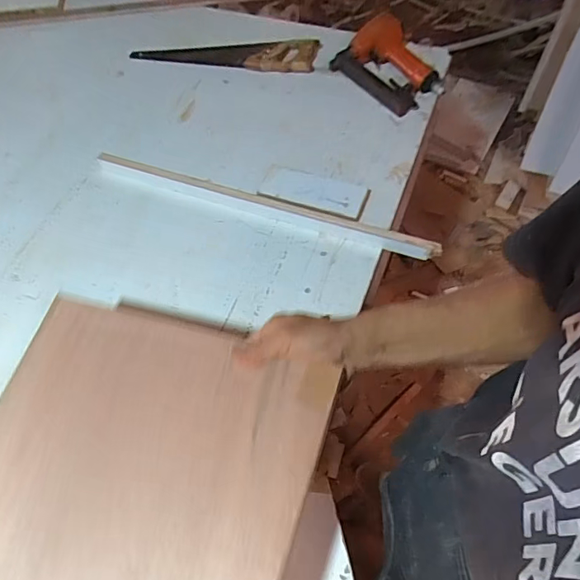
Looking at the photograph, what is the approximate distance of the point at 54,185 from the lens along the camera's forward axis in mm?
832

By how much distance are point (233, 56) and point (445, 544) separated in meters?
0.97

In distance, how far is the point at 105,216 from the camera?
0.78 metres

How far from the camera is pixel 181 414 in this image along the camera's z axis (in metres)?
0.48

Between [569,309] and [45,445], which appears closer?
[569,309]

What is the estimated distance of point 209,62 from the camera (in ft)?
3.32

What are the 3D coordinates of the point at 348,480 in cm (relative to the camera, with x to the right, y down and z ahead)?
(16.0, 52.9, 125.7)

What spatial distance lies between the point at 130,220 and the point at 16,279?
0.661ft

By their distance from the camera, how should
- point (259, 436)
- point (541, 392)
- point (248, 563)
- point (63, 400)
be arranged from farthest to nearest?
point (63, 400)
point (259, 436)
point (248, 563)
point (541, 392)

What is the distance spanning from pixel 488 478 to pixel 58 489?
40.5cm

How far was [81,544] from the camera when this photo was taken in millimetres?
417

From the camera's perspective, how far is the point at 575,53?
1546 millimetres

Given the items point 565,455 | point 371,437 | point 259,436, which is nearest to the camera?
point 565,455

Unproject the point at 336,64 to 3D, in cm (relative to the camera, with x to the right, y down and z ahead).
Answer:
(8.9, -44.3, 95.0)

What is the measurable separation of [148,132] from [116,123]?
0.07m

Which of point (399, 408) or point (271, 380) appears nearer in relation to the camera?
point (271, 380)

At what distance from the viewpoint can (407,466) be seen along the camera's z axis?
1.896 ft

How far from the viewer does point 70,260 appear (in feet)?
2.41

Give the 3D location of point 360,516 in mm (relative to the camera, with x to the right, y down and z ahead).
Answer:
(183, 599, 1191)

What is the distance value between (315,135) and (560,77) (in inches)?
47.09

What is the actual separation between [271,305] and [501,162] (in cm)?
148.1

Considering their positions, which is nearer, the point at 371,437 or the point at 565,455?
the point at 565,455

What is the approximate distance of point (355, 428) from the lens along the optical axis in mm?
1322
